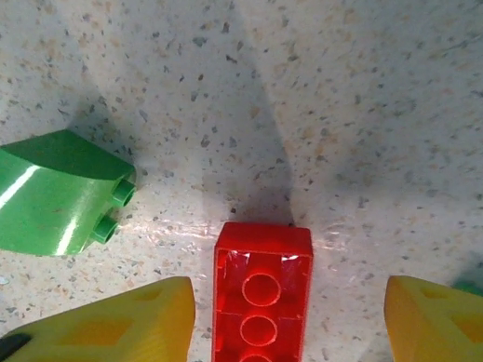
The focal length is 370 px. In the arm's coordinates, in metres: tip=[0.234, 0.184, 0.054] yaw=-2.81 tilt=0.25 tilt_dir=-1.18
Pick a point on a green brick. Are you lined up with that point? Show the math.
Green brick: pixel (55, 205)
Where the gripper would land: (290, 251)
Gap right in the picture ~ -0.070 m
Gap up in the picture ~ 0.018 m
Picture right, in the arm's axes = (cos(yaw), sin(yaw)) = (cos(-2.81), sin(-2.81)) = (-0.946, -0.326)
Picture up, in the arm's axes = (-sin(yaw), cos(yaw)) = (0.326, -0.946)
Move = gap right * picture right + gap up * picture up = -0.070 * (-0.946, -0.326) + 0.018 * (0.326, -0.946) = (0.072, 0.006) m
Goal = tip + move = (0.234, 0.184) + (0.072, 0.006) = (0.306, 0.190) m
Distance to move = sqrt(0.072**2 + 0.006**2) = 0.072 m
Lined up (within 0.02 m)? 0.072 >= 0.02, so no
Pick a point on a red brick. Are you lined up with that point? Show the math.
Red brick: pixel (261, 324)
Where the gripper would land: (290, 251)
Gap right in the picture ~ -0.009 m
Gap up in the picture ~ -0.027 m
Picture right, in the arm's axes = (cos(yaw), sin(yaw)) = (cos(-2.81), sin(-2.81)) = (-0.946, -0.326)
Picture up, in the arm's axes = (-sin(yaw), cos(yaw)) = (0.326, -0.946)
Move = gap right * picture right + gap up * picture up = -0.009 * (-0.946, -0.326) + (-0.027) * (0.326, -0.946) = (0.000, 0.028) m
Goal = tip + move = (0.234, 0.184) + (0.000, 0.028) = (0.234, 0.212) m
Distance to move = sqrt(0.000**2 + 0.028**2) = 0.028 m
Lined up (within 0.02 m)? 0.028 >= 0.02, so no
